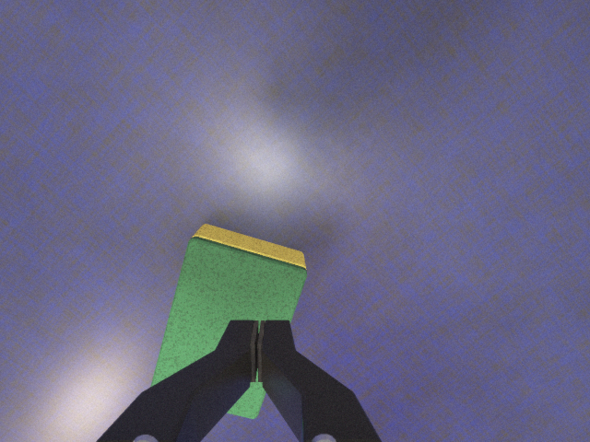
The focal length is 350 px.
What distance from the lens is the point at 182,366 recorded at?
207 mm

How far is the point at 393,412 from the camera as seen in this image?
26.1cm

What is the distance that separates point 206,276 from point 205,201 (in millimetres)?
49

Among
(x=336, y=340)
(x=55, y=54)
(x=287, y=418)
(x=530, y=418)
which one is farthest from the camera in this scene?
(x=530, y=418)

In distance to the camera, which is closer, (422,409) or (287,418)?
(287,418)

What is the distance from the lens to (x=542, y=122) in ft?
0.697

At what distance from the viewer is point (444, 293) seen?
23.8cm

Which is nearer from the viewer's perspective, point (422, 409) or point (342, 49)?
point (342, 49)

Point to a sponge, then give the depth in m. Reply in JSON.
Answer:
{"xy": [227, 293], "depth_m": 0.196}

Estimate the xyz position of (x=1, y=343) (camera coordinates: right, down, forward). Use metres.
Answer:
(-0.196, 0.081, 0.236)

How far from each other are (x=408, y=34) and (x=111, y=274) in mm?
230

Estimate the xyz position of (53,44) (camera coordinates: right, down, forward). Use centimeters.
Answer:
(-13.2, -9.6, 19.3)

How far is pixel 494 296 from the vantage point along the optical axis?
0.787ft

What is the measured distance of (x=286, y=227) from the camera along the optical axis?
22.3cm

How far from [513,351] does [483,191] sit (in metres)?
0.121

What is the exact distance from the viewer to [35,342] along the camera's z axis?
0.237 meters

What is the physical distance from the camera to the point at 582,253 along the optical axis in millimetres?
234

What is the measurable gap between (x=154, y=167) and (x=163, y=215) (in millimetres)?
30
